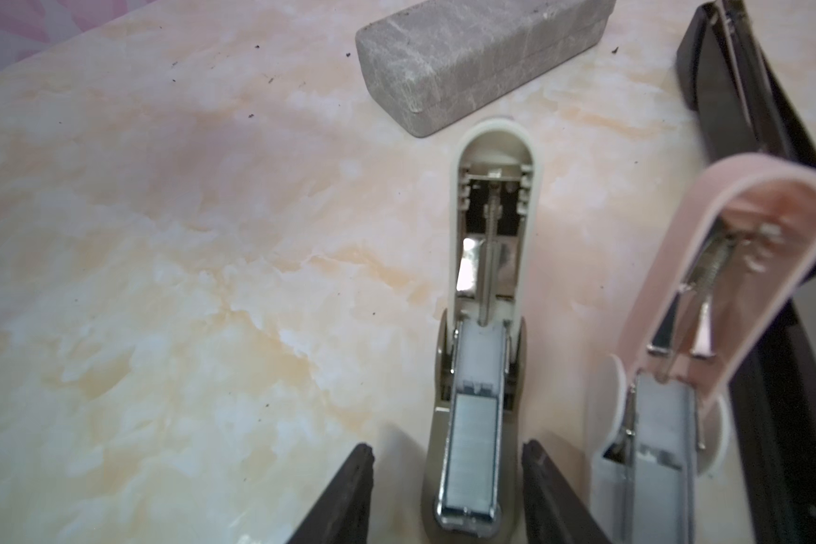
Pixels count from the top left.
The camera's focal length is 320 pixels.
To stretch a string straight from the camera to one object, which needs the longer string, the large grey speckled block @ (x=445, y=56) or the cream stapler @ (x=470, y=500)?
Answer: the large grey speckled block
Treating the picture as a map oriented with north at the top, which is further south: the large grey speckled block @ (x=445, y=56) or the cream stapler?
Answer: the cream stapler
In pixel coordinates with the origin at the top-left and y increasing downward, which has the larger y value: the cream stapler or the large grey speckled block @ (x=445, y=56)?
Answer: the cream stapler
